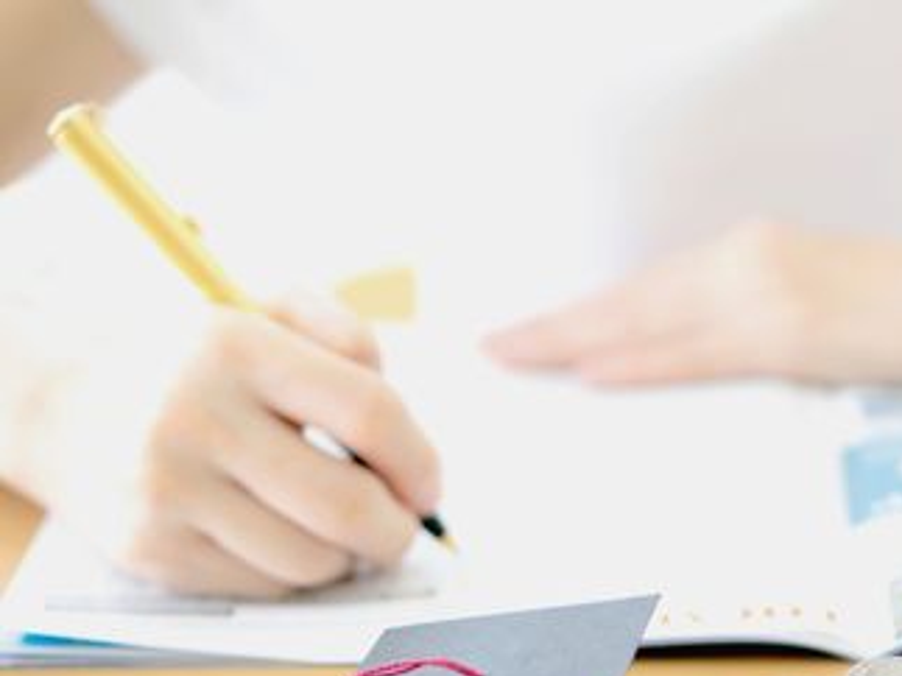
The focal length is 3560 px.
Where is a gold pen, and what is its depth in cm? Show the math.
Pixel: (160, 227)
Edge pixels: (60, 115), (451, 546)
Apparent size = √((451 − 60)² + (546 − 115)²) = 582 px
Real size ≈ 13.5 cm
Depth = focal length × real size ÷ apparent size = 3560 × 13.5 ÷ 582 = 82.6 cm
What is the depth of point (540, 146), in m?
1.064
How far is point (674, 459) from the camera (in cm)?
88.2
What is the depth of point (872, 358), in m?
0.941
